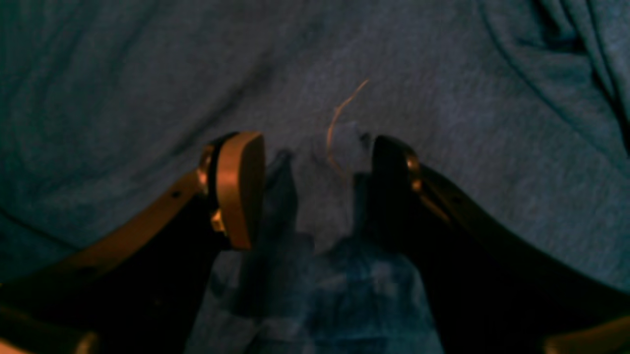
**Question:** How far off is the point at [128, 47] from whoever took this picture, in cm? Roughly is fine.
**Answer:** ~16cm

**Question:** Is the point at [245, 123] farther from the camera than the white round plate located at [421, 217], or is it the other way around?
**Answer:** No white round plate visible

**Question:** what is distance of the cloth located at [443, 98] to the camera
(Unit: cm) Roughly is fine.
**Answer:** ~11cm

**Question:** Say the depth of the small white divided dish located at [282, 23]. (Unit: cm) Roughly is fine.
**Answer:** Not in view

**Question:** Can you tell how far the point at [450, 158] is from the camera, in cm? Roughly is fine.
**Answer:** ~12cm

